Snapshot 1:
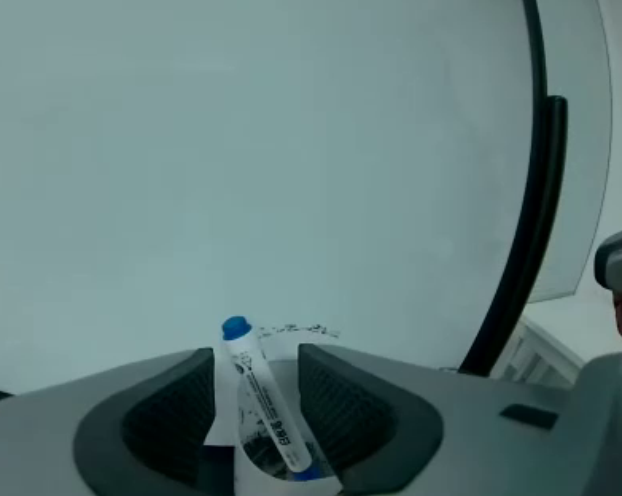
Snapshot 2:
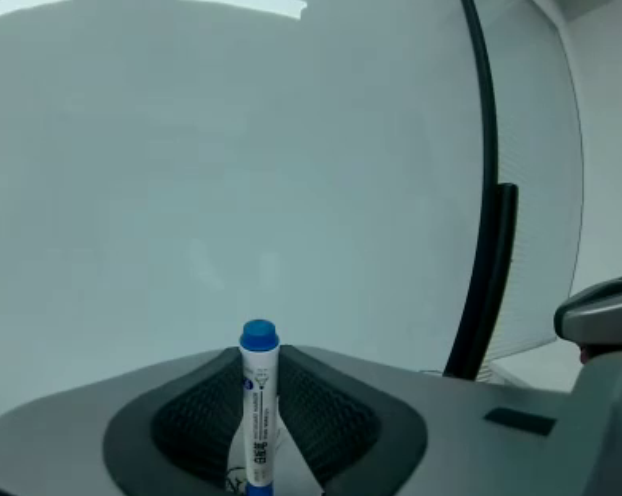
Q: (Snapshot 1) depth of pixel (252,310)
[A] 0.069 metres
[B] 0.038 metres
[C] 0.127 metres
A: C
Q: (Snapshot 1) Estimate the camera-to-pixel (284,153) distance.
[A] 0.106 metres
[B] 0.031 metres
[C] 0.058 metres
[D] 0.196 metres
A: A
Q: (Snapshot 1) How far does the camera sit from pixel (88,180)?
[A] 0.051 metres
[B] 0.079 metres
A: B
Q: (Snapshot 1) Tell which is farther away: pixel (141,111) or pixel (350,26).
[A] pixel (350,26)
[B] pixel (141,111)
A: A
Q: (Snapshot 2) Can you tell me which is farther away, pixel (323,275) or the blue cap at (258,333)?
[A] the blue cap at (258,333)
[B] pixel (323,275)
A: B
